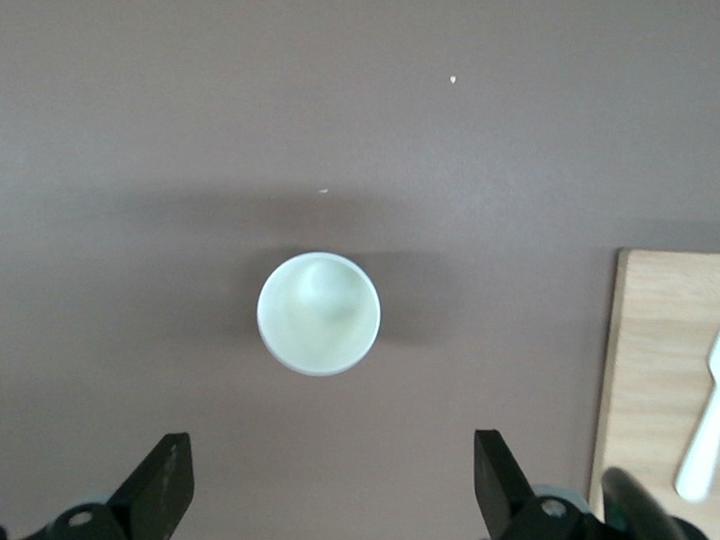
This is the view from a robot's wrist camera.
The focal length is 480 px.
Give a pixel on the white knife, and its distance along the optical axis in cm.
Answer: (x=718, y=412), 35 cm
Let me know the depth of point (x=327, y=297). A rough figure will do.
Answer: I'd say 37 cm.
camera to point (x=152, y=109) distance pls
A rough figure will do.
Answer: It's roughly 36 cm from the lens.
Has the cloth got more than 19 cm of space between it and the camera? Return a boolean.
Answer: I can't find the cloth in this picture.
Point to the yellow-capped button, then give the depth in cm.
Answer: This photo doesn't show any yellow-capped button.
